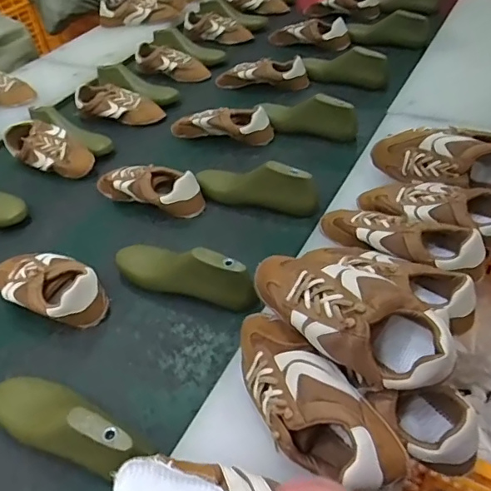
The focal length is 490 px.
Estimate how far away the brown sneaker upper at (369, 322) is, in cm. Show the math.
Opposite edges: (276, 255), (437, 383)
Real size ≈ 23.3 cm
Size in the image = sqrt((437 - 276)^2 + (383 - 255)^2) = 206 px
Distance from the camera = focal length * real size / size in the image = 490 * 23.3 / 206 = 55.4 cm
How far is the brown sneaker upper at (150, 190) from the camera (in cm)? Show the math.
Opposite edges: (96, 184), (205, 201)
Real size ≈ 22.1 cm
Size in the image = sqrt((205 - 96)^2 + (201 - 184)^2) = 110 px
Distance from the camera = focal length * real size / size in the image = 490 * 22.1 / 110 = 98.4 cm
